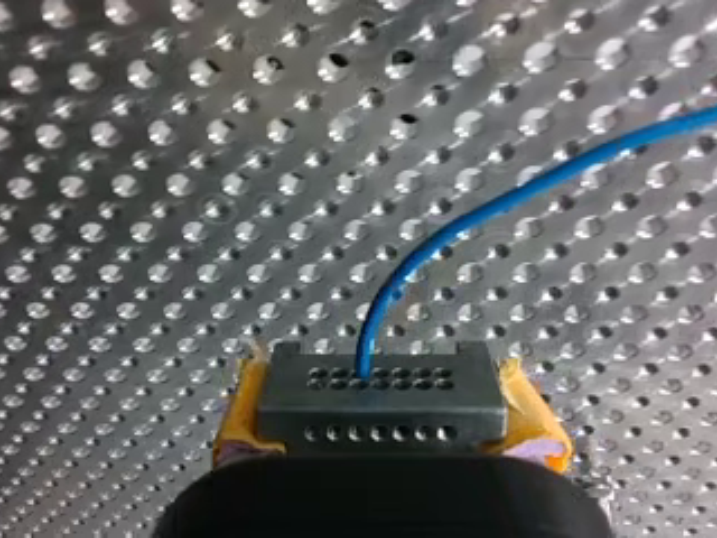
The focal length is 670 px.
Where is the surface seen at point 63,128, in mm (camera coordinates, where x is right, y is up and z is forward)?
(-98, 47, 229)

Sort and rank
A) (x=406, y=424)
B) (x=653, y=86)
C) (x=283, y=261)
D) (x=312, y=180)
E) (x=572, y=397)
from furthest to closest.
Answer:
(x=572, y=397) → (x=283, y=261) → (x=312, y=180) → (x=653, y=86) → (x=406, y=424)

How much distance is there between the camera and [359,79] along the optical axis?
0.206 metres

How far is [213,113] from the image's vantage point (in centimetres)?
21.9

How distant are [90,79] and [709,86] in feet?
0.618

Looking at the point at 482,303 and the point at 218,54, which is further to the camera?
the point at 482,303

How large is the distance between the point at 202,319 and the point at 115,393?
0.073 metres

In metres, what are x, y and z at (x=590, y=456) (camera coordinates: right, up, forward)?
(0.107, -0.086, 0.308)

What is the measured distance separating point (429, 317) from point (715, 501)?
7.01 inches

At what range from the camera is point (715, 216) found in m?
0.224

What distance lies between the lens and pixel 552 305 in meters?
0.254

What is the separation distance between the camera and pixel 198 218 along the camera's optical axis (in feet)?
0.810

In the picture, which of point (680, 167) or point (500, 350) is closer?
point (680, 167)

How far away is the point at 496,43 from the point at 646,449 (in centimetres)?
20.2

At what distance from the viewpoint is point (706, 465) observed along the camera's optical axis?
30.3cm

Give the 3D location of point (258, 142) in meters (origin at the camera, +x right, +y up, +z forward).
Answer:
(-0.033, 0.042, 0.224)

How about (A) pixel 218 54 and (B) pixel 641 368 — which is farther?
(B) pixel 641 368

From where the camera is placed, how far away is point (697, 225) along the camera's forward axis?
225 mm

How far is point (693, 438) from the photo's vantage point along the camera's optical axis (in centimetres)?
29.2

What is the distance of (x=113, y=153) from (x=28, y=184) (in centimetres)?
4.1

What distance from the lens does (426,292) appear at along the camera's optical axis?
25.7cm

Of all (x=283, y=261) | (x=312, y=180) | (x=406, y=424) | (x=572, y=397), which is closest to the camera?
(x=406, y=424)

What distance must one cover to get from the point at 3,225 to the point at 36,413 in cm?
12.0
